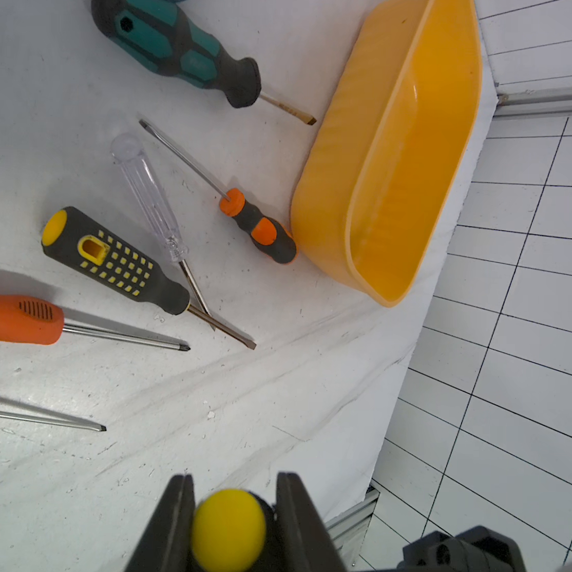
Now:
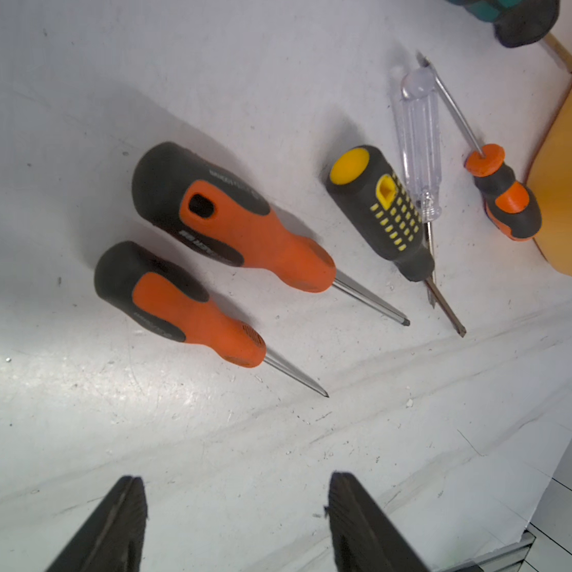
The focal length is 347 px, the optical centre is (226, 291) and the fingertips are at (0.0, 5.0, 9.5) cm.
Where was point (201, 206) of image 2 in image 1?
out of view
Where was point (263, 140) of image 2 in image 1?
out of view
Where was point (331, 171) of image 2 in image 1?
[44, 230]
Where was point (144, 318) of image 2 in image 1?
out of view
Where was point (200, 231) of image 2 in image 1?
out of view
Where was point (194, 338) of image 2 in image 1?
out of view
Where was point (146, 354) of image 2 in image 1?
out of view
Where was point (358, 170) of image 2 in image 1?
[57, 233]
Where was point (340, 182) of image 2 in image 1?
[45, 243]
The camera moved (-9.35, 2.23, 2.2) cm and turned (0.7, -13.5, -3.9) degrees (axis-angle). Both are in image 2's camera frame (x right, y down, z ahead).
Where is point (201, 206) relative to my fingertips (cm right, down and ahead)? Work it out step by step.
Same point in image 1: out of view, so can't triangulate
Depth ≈ 11.7 cm
Right of the camera ≈ -0.9 cm
Down from the camera ≈ -2.7 cm
Offset = (right, down, depth) - fingertips = (-0.9, -2.7, 11.7) - (0.0, 5.0, 9.5) = (-0.9, -7.7, 2.2) cm
Would the fingertips close on that exact spot? no
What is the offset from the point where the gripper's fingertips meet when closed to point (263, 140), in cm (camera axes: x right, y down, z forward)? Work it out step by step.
Same point in image 1: out of view, so can't triangulate
Depth ≈ 15.0 cm
Right of the camera ≈ 1.6 cm
Down from the camera ≈ -6.1 cm
Offset = (right, down, depth) - fingertips = (1.6, -6.1, 15.0) - (0.0, 5.0, 9.5) = (1.6, -11.1, 5.5) cm
Would the fingertips close on that exact spot? no
